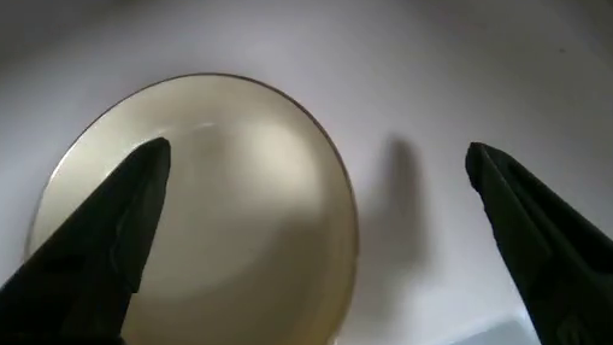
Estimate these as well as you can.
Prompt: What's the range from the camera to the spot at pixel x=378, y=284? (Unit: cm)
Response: 16.4 centimeters

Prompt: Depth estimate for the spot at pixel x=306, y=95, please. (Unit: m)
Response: 0.199 meters

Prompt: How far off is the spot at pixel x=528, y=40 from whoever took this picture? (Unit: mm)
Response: 176 millimeters

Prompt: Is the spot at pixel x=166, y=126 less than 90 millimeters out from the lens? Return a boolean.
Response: false

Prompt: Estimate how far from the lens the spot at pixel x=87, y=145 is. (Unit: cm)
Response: 17.0 centimeters

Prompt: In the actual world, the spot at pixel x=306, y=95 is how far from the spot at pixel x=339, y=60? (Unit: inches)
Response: 1.0 inches

